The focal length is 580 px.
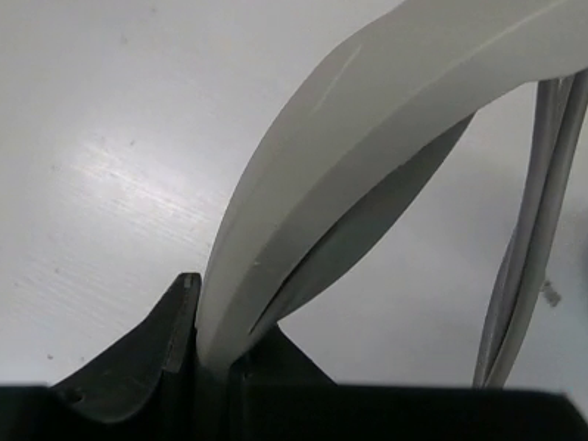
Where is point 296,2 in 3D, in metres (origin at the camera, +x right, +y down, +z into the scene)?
(0.002, -0.173, 0.463)

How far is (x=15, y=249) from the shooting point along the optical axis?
440 millimetres

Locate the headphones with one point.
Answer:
(435, 30)

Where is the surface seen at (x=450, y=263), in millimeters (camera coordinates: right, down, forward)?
(122, 34, 468)

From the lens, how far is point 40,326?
0.440 meters

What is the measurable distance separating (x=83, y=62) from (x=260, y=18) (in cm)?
14.5

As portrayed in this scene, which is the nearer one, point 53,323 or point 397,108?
point 397,108

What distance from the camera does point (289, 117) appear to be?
92mm

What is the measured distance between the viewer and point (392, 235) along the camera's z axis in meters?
0.464

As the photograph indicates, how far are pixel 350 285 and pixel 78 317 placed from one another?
0.215 meters

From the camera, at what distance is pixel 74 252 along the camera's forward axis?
44.4 centimetres

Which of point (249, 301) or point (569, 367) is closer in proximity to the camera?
point (249, 301)

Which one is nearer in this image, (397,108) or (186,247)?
(397,108)

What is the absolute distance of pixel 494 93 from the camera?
7.1cm

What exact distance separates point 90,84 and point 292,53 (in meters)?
0.162

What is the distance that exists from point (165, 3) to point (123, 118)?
3.85 inches

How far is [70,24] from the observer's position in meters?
0.448

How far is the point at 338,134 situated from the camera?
0.077m
